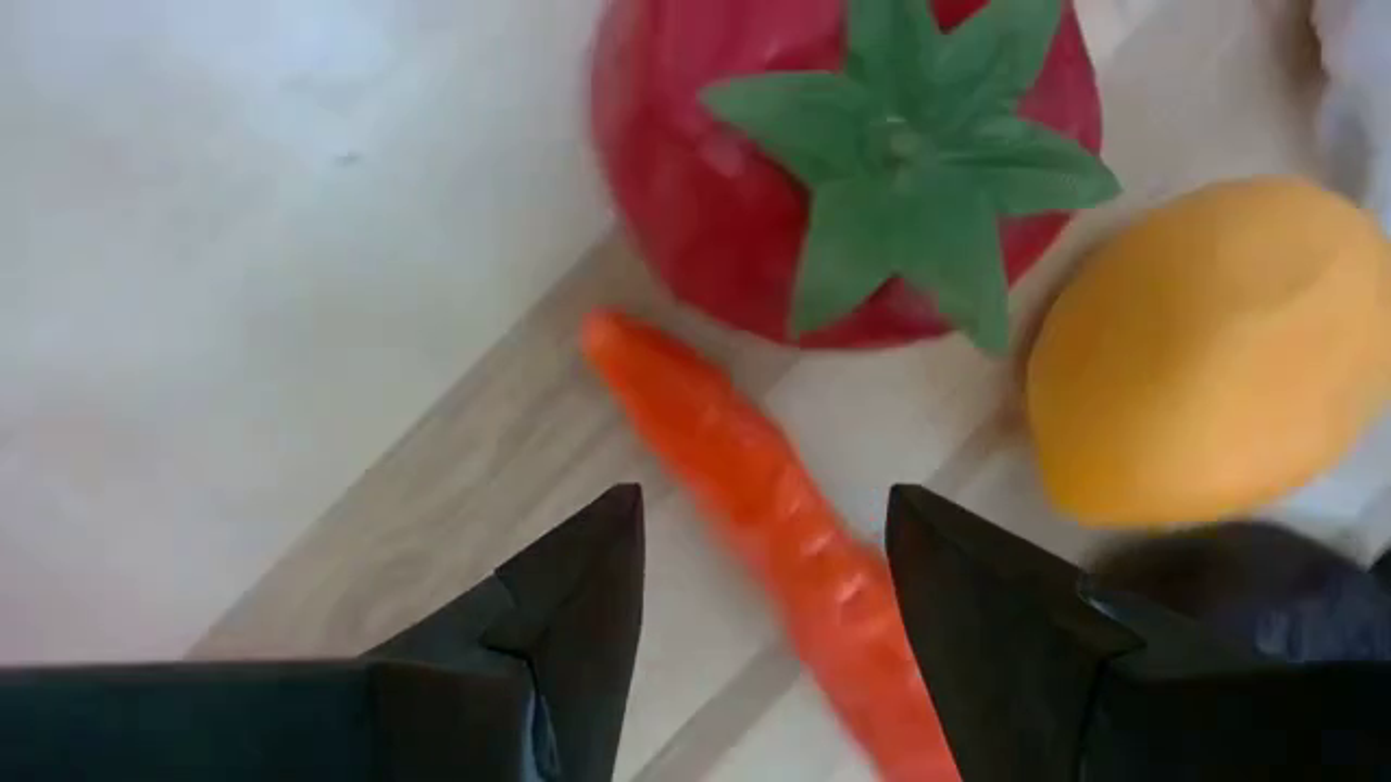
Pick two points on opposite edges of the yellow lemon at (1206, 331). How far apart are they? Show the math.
Physical size ≈ 6.4 cm
Opposite edges: (1206, 185), (1206, 520)
Size in the image = 520 - 185 = 335 px
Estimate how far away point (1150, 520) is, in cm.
13.6
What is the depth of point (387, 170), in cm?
11.8
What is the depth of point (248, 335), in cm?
11.8
